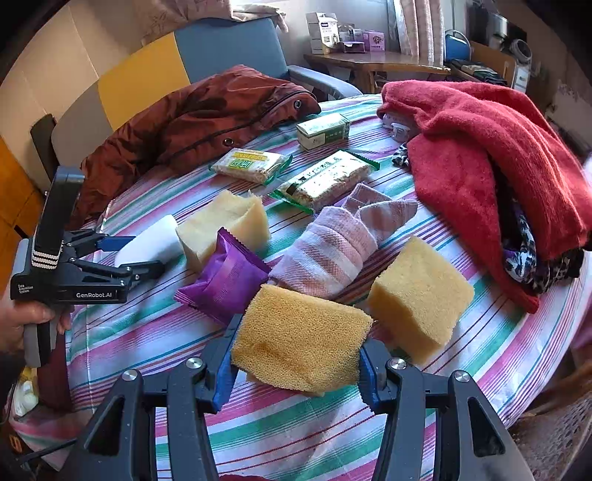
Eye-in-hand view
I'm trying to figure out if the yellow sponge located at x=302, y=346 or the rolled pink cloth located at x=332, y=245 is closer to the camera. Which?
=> The yellow sponge
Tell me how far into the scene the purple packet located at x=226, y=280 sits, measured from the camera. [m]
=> 0.151 metres
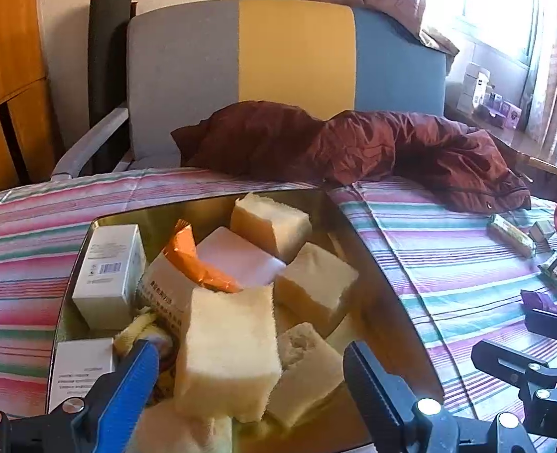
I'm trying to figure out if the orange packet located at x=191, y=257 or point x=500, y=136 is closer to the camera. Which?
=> The orange packet located at x=191, y=257
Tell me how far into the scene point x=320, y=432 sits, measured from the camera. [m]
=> 0.194 metres
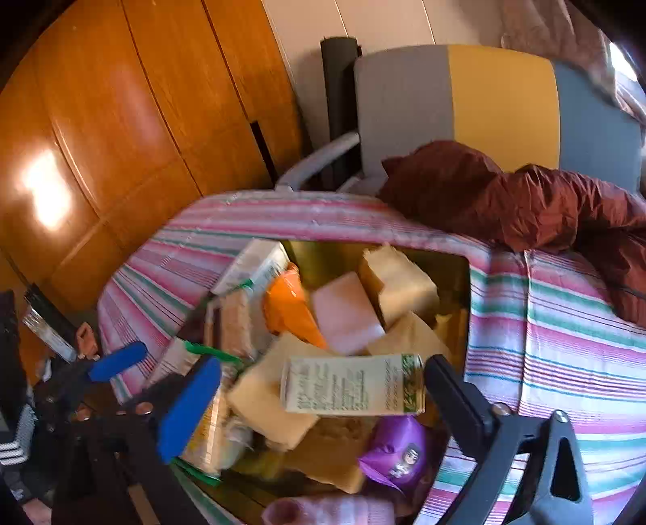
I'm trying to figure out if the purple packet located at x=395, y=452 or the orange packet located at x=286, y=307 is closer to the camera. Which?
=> The purple packet
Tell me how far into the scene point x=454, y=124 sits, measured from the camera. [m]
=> 0.602 metres
